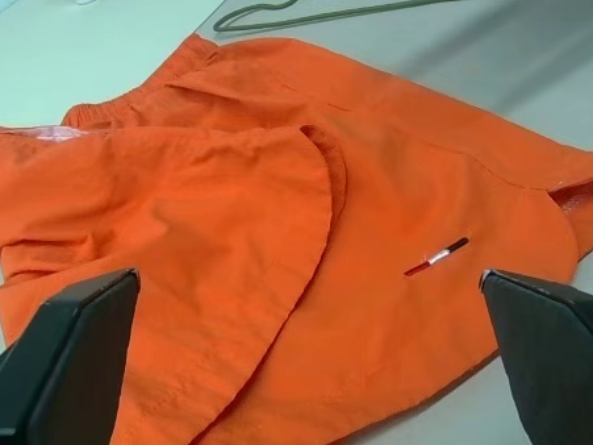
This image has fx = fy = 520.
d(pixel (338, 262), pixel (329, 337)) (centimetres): 4.4
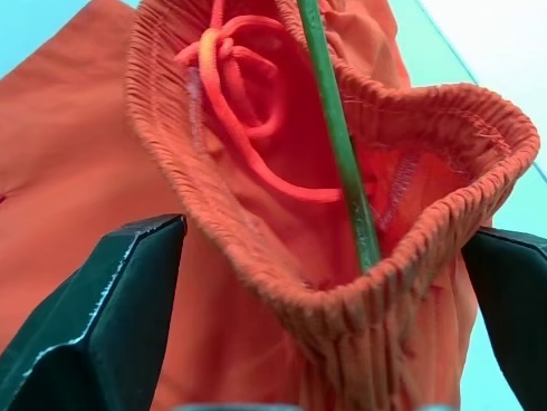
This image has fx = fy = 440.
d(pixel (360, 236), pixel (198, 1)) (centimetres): 7.9
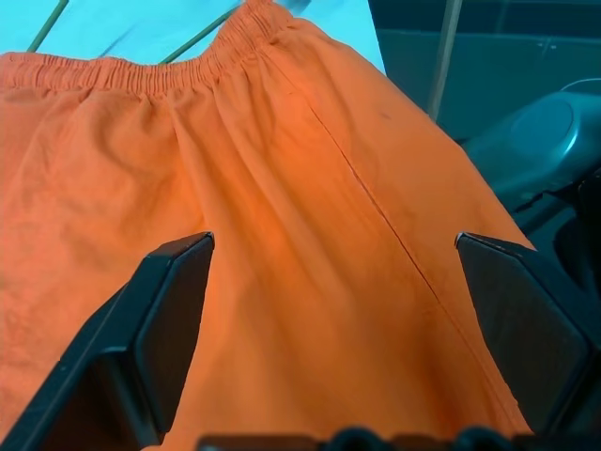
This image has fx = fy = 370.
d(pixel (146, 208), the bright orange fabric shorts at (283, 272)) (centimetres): 8.4
